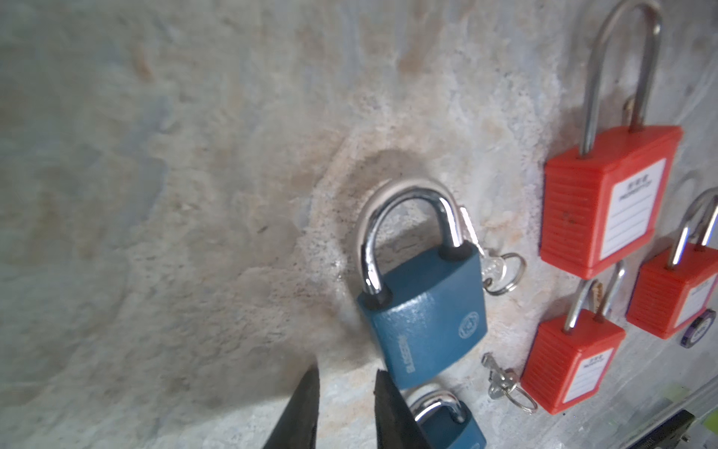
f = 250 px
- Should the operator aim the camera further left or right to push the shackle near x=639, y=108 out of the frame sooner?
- Left
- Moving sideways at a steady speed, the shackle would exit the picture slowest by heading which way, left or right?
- Left
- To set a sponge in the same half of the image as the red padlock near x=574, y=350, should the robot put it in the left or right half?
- Right
